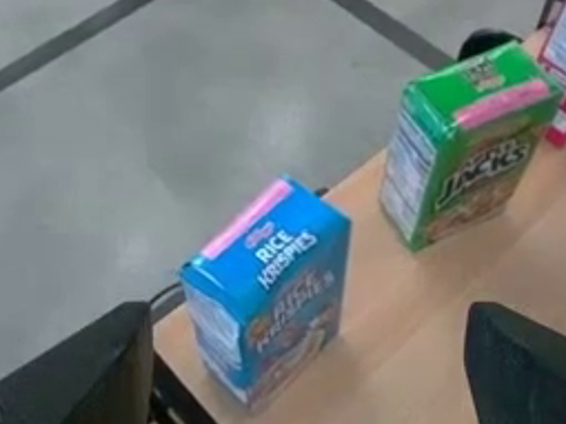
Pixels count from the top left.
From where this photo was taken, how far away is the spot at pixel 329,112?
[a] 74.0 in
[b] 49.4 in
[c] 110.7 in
a
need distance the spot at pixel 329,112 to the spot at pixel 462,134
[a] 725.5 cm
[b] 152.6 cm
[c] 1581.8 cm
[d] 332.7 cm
b
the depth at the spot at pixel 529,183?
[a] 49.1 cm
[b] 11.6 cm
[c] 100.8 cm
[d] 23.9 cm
a
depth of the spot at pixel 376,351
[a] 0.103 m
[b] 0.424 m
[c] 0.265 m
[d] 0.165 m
b
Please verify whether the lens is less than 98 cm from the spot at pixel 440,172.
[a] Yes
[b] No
a
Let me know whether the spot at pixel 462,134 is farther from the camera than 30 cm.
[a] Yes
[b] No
a
